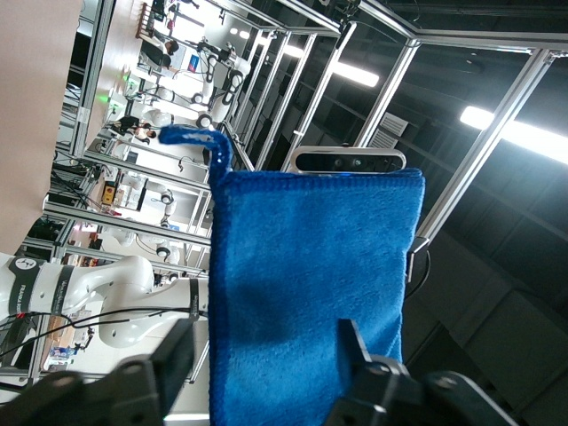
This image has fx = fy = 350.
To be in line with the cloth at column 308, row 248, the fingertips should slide 2.0 centimetres to the right.
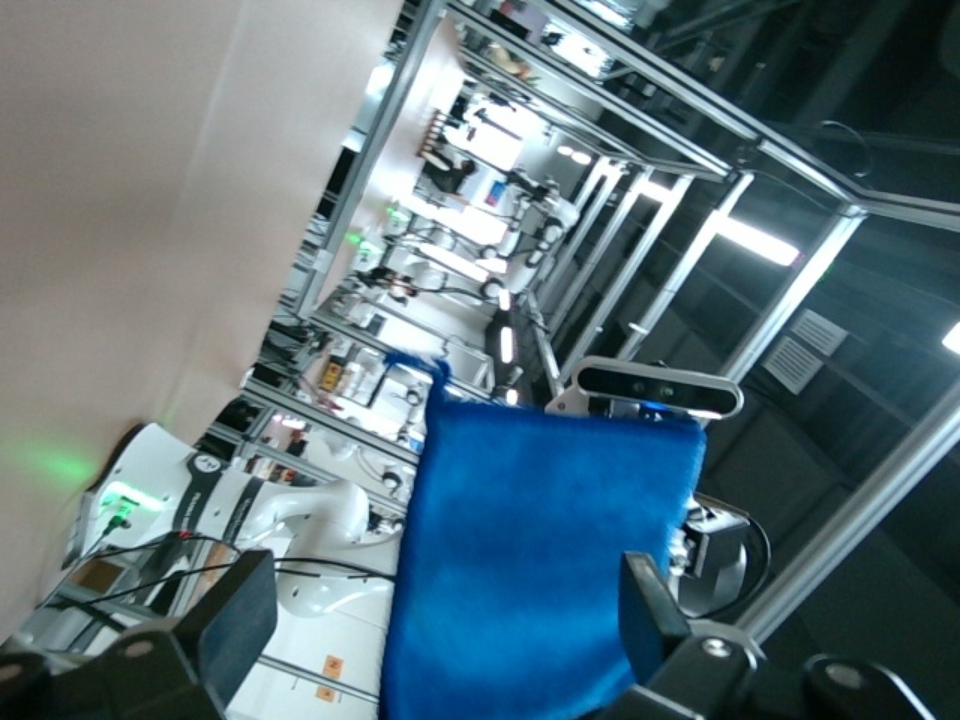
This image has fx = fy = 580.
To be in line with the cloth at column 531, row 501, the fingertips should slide 2.8 centimetres to the right.
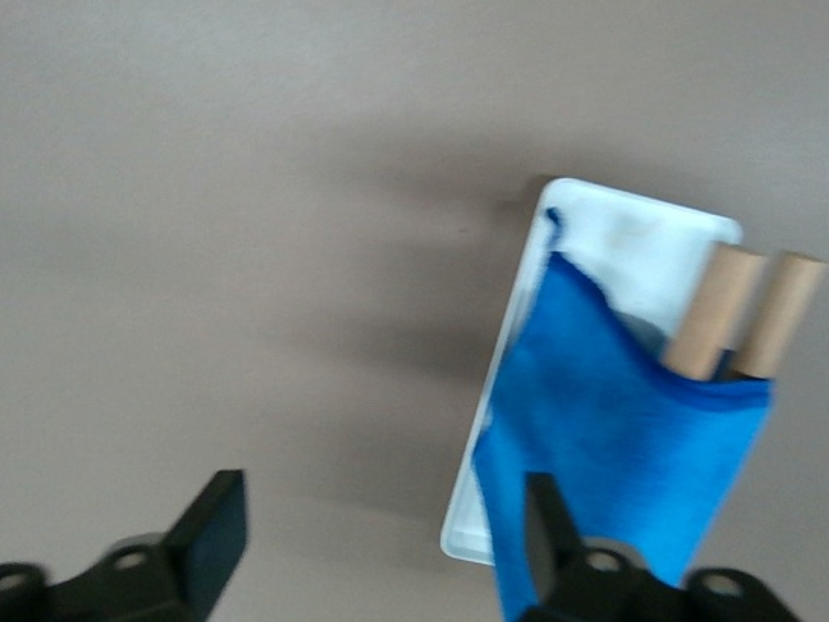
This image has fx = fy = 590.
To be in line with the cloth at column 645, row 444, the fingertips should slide 9.0 centimetres to the right.
